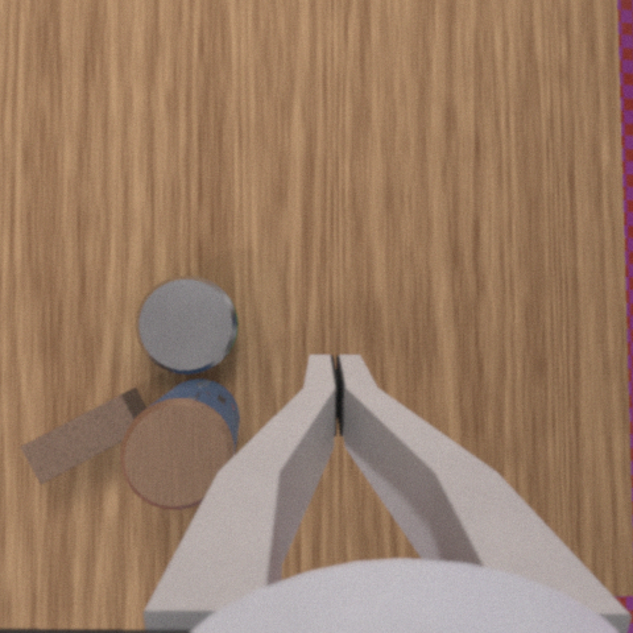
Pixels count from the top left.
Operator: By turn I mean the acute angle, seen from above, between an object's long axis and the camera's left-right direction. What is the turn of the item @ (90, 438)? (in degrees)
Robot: 28
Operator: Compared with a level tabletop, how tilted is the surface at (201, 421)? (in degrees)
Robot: 0
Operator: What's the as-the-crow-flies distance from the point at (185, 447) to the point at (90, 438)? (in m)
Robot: 0.109
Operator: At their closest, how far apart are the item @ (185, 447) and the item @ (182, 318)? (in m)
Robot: 0.008
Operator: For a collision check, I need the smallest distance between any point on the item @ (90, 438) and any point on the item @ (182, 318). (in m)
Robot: 0.033
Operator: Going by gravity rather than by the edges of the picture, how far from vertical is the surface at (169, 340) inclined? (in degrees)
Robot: 90
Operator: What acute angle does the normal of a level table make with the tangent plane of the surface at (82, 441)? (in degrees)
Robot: 90
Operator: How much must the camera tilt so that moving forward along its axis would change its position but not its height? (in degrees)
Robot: 81
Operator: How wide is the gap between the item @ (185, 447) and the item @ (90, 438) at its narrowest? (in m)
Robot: 0.004
